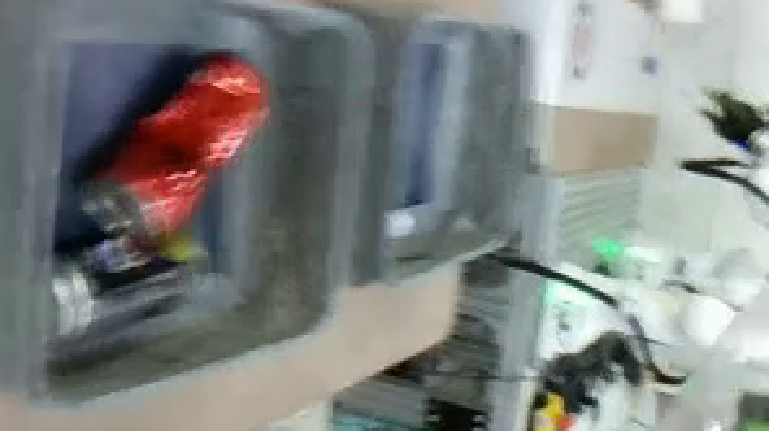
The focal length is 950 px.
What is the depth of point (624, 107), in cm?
226.9
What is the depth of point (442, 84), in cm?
91.3
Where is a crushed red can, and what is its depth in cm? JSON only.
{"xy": [146, 196], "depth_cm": 51.4}
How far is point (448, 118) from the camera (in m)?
0.93
